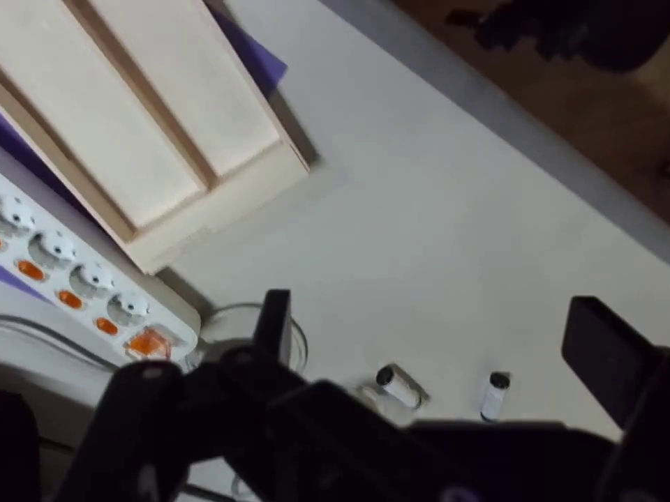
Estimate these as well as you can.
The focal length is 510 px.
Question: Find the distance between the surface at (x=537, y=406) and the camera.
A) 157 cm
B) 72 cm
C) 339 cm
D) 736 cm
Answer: B) 72 cm

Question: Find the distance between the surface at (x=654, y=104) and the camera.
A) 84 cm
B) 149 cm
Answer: B) 149 cm

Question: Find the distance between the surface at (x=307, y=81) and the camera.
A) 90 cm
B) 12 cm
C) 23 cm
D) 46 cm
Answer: D) 46 cm

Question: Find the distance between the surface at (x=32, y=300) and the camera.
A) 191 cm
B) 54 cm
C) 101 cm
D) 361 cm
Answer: B) 54 cm

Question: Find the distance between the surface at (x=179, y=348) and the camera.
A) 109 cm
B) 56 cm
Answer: B) 56 cm

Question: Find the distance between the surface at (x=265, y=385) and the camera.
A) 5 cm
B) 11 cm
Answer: B) 11 cm

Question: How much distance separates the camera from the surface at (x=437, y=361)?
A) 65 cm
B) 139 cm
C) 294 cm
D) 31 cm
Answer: A) 65 cm

